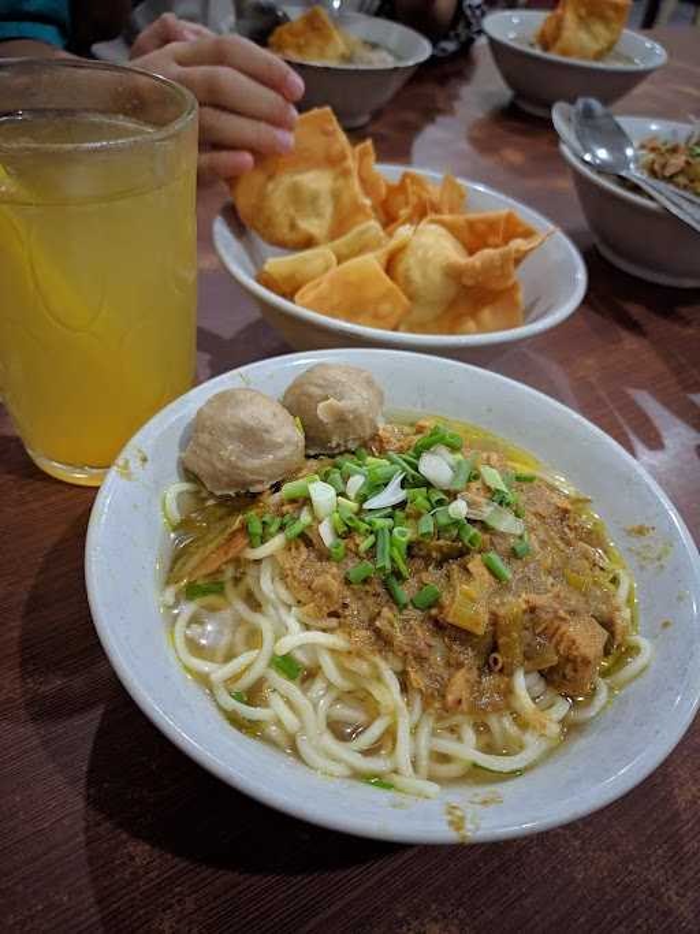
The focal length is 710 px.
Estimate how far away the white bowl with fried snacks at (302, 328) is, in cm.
30.7
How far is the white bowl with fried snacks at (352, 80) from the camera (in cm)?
48.1
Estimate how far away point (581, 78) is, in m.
0.565
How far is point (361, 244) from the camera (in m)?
0.320
